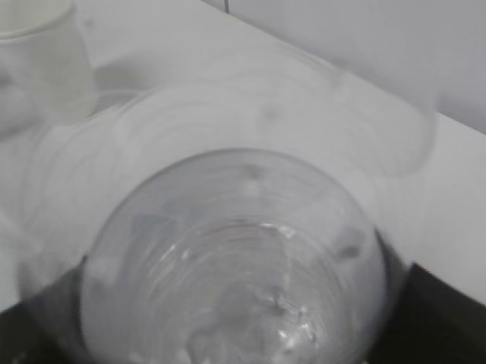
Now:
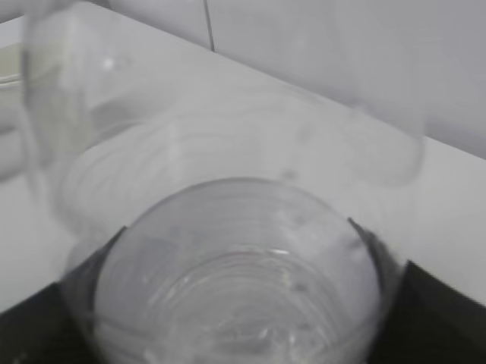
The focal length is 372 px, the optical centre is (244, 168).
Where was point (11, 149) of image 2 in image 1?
[9, 111]
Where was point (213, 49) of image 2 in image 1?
[226, 10]
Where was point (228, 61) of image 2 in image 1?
[245, 24]
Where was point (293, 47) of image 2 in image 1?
[319, 13]
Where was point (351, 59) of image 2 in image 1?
[386, 31]
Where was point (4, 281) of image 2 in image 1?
[6, 259]
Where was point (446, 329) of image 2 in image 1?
on the gripper
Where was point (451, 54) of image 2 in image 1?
out of view
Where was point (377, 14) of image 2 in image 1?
out of view
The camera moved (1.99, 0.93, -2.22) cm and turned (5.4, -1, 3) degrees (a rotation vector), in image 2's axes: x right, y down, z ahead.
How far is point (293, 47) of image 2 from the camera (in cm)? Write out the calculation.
Same point in image 1: (319, 13)
Lens distortion: small
With the camera's turn undone = (319, 13) rotated by (-5.4, 1, -3) degrees = (316, 49)
Parallax in x = 316 - 293 = 23 px
Pixels from centre = 316 - 244 = 72 px
Depth = (focal length * move right - pixels from centre * move ahead) / parallax = (372 * 1.99 - 72 * (-2.22)) / 23 = (740.28 - (-159.84)) / 23 = 900.12 / 23 = 39.1 cm
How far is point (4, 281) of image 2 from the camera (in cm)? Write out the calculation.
Same point in image 1: (6, 259)
Lens distortion: small
With the camera's turn undone = (6, 259) rotated by (-5.4, 1, -3) degrees = (14, 308)
Parallax in y = 308 - 281 = 27 px
Pixels from centre = 308 - 168 = 140 px
Depth = (focal length * move down - pixels from centre * move ahead) / parallax = (372 * 0.93 - 140 * (-2.22)) / 27 = (345.96 - (-310.8)) / 27 = 656.76 / 27 = 24.3 cm
